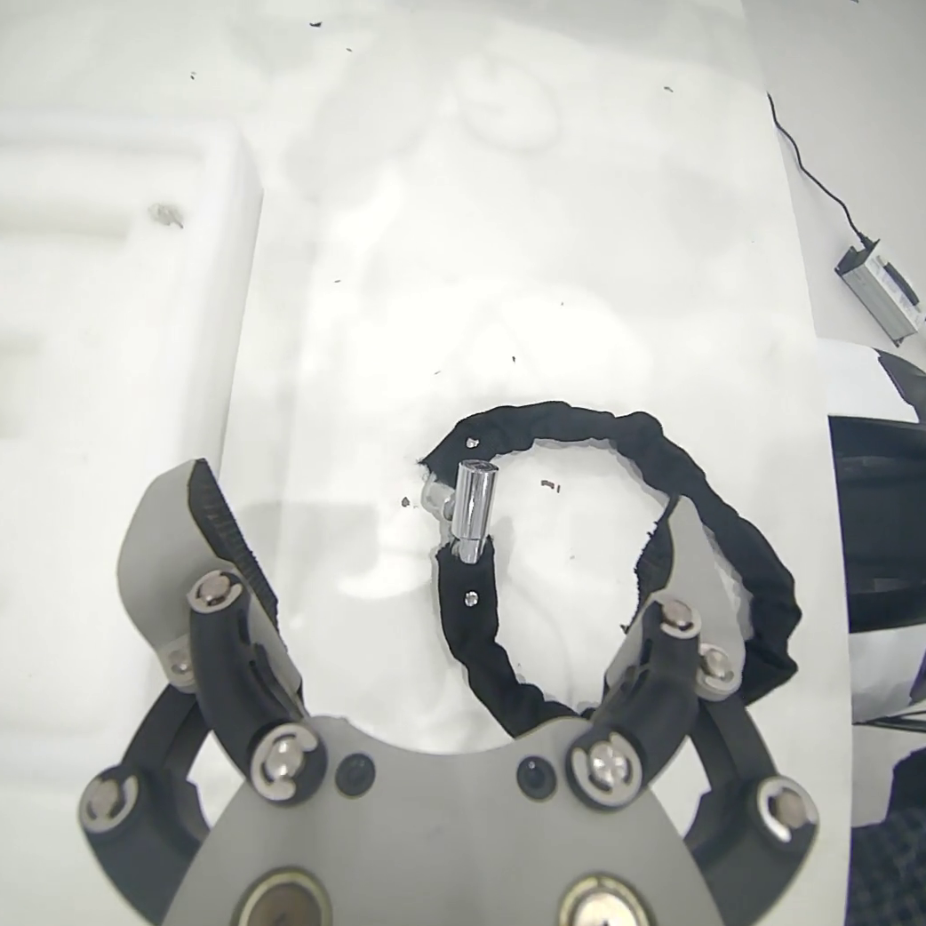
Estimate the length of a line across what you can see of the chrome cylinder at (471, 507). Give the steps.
True size ≈ 4.9 cm
Endpoints: (463, 562), (479, 461)
Size in the image = √((479 − 463)² + (562 − 461)²) = 102 px
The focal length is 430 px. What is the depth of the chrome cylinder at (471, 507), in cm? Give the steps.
Distance from the camera = focal length × true size ÷ size in the image = 430 × 4.9 ÷ 102 = 20.7 cm
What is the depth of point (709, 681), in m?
0.08
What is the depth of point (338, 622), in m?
0.22
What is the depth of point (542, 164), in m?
0.28
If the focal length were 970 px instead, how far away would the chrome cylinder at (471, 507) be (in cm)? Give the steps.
Distance from the camera = focal length × true size ÷ size in the image = 970 × 4.9 ÷ 102 = 46.6 cm
